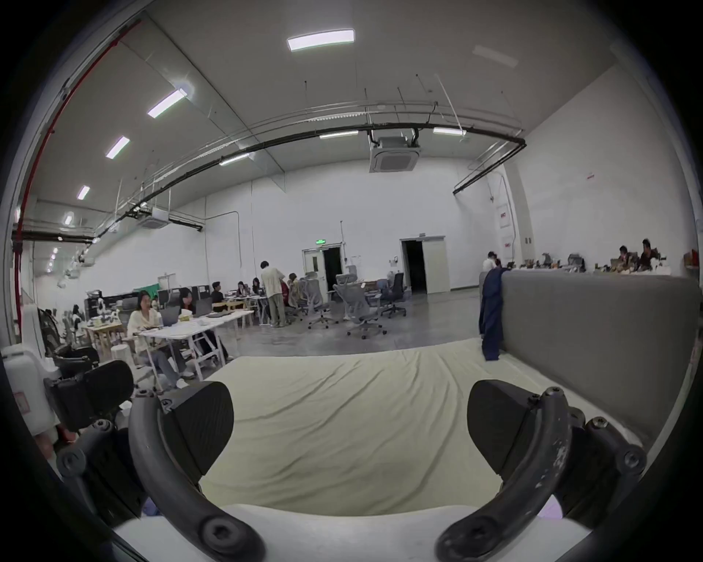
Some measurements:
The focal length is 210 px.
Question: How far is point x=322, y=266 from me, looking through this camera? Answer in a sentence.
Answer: I'd estimate 7.4 m.

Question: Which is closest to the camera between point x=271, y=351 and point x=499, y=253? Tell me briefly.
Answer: Point x=271, y=351, by the look of it.

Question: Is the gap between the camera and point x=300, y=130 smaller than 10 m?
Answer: Yes.

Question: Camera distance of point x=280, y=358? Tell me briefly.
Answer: About 1.5 m.

